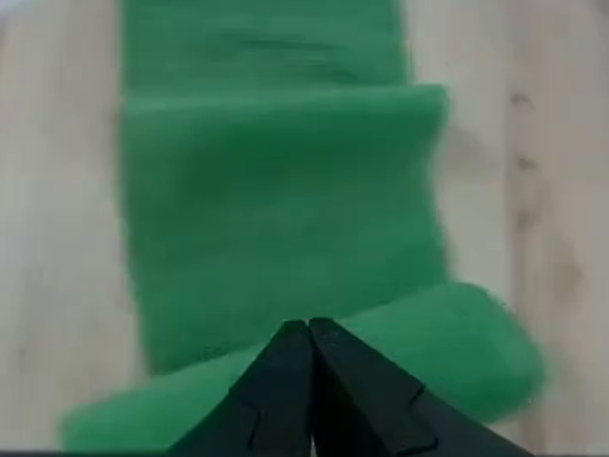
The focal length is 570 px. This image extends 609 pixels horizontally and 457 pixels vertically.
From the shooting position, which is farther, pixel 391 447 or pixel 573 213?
pixel 573 213

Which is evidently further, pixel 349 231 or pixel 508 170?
pixel 508 170

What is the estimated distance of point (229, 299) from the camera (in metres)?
0.162

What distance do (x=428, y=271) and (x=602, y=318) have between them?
0.066 metres

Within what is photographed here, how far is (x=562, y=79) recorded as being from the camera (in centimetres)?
22.6

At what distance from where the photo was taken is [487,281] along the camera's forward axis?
19.1 centimetres

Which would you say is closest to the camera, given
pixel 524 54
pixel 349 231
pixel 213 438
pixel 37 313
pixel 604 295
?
pixel 213 438

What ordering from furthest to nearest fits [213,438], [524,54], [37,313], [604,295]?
[524,54] > [604,295] > [37,313] > [213,438]

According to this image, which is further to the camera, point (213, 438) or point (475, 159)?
point (475, 159)

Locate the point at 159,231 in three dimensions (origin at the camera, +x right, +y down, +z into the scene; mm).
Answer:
(-42, 1, 162)

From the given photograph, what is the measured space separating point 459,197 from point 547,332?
0.053m

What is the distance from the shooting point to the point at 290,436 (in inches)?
2.41

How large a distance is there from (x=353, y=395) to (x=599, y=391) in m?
0.152

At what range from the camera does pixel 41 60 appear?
16.7 centimetres

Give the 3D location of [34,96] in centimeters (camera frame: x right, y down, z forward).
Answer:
(-8.0, -3.9, 16.3)

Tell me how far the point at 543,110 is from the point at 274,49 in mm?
104

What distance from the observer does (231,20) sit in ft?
0.625

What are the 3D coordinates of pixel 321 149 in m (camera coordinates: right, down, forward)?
(0.005, -0.025, 0.181)

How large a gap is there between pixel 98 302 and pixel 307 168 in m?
0.075

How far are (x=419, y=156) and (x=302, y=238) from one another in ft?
0.168

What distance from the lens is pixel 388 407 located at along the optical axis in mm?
69

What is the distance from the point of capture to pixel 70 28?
0.566 ft

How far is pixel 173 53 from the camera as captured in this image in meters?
0.181
